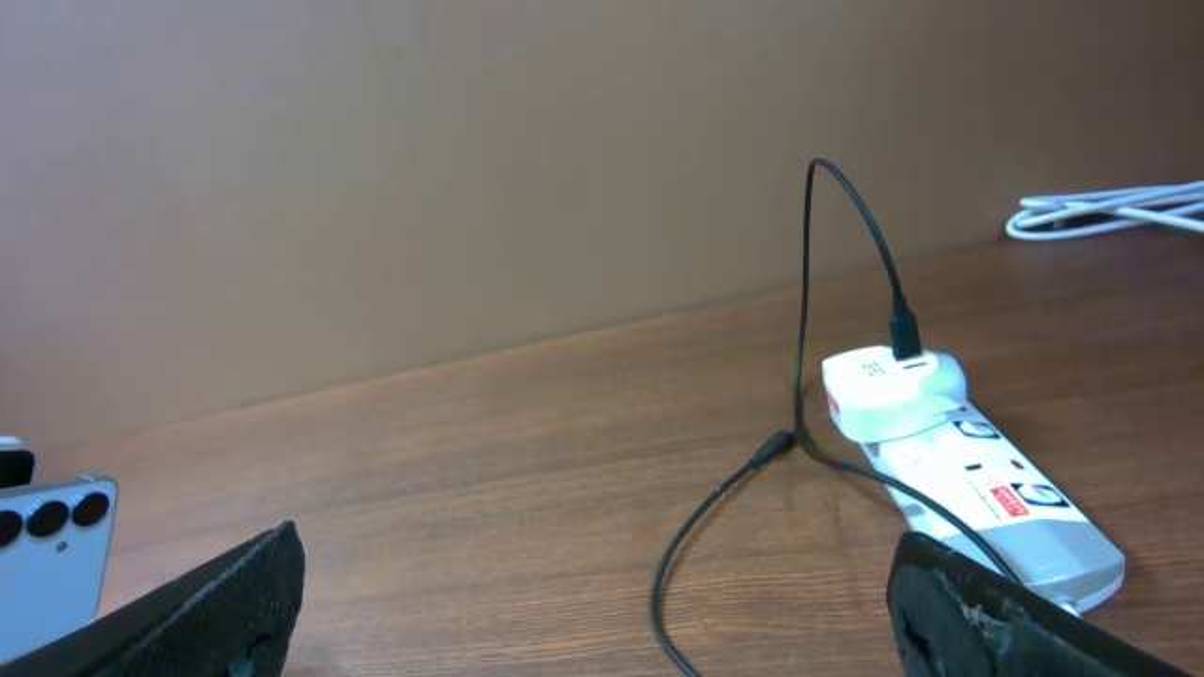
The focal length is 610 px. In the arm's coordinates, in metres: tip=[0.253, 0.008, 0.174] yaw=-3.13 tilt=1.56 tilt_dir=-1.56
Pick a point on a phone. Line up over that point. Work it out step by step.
Phone: at (57, 516)
Where the gripper would land: below the image
Gap right in the image: about -0.234 m
Gap up in the image: about 0.116 m
Image right, in the arm's axes = (cos(yaw), sin(yaw)) = (cos(-3.13), sin(-3.13)) = (-1.000, -0.012)
Image up, in the arm's axes = (-sin(yaw), cos(yaw)) = (0.012, -1.000)
Move = gap right * image right + gap up * image up = -0.234 * (-1.000, -0.012) + 0.116 * (0.012, -1.000) = (0.235, -0.113) m
New position = tip + move = (0.253, 0.008) + (0.235, -0.113) = (0.488, -0.105) m
Length of the move = sqrt(0.235^2 + (-0.113)^2) = 0.261 m
Lined up before the move (within 0.02 m)? 0.261 >= 0.02, so no
